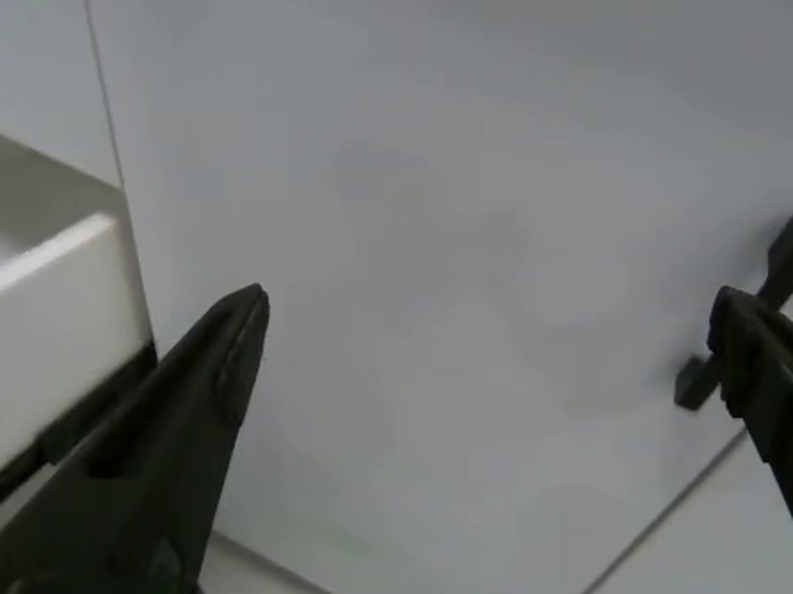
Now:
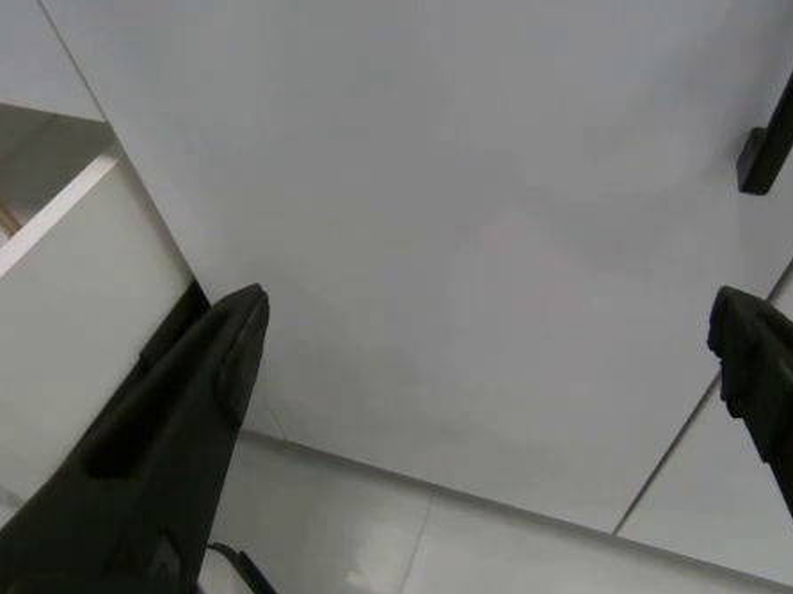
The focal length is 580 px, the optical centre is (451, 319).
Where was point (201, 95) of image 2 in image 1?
[224, 199]
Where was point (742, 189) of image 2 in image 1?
[678, 402]
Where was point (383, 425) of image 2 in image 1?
[298, 527]
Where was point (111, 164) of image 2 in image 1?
[109, 223]
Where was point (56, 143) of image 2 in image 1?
[48, 175]
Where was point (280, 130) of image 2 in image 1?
[287, 247]
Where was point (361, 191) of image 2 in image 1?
[346, 316]
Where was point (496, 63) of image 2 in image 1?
[495, 251]
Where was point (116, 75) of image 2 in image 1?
[149, 161]
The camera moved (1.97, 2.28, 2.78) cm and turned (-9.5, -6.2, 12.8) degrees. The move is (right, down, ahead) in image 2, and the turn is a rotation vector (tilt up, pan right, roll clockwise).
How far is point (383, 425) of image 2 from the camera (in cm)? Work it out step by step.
Match in image 1: (298, 527)
Lens distortion: small
Corrected for the turn = (298, 527) rotated by (9.5, 6.2, -12.8) degrees = (405, 441)
Disparity in x = 405 - 383 = 22 px
Pixels from centre = 405 - 451 = -46 px
Depth = (focal length * move right - pixels from centre * move ahead) / disparity = (580 * 1.97 - (-46) * 2.78) / 22 = (1142.6 - (-127.88)) / 22 = 1270.48 / 22 = 57.7 cm
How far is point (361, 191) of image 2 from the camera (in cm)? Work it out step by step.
Match in image 1: (346, 316)
Lens distortion: small
Corrected for the turn = (346, 316) rotated by (9.5, 6.2, -12.8) degrees = (400, 237)
Disparity in y = 237 - 191 = 46 px
Pixels from centre = 237 - 319 = -82 px
Depth = (focal length * move down - pixels from centre * move ahead) / disparity = (580 * 2.28 - (-82) * 2.78) / 46 = (1322.4 - (-227.96)) / 46 = 1550.36 / 46 = 33.7 cm
